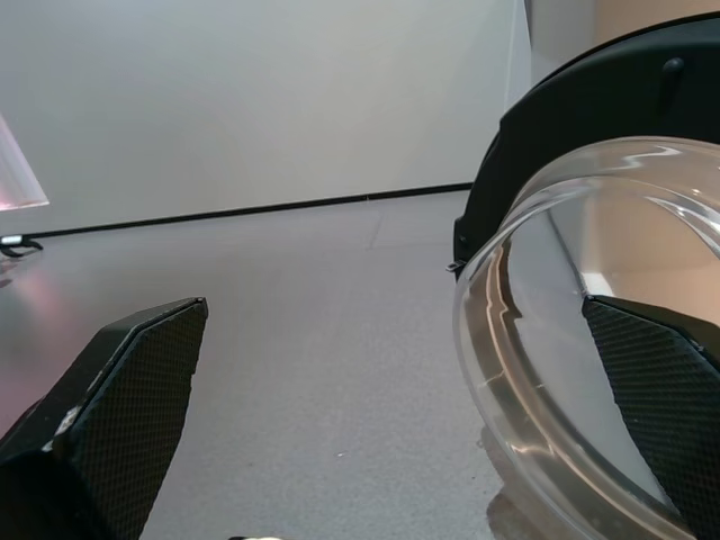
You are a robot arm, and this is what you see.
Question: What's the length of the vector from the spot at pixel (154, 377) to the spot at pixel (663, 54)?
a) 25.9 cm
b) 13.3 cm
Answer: a)

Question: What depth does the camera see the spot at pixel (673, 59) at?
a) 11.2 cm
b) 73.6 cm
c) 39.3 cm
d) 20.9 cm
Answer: d)

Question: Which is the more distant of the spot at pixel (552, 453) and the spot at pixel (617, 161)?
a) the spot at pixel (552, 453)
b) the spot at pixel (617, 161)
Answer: a)

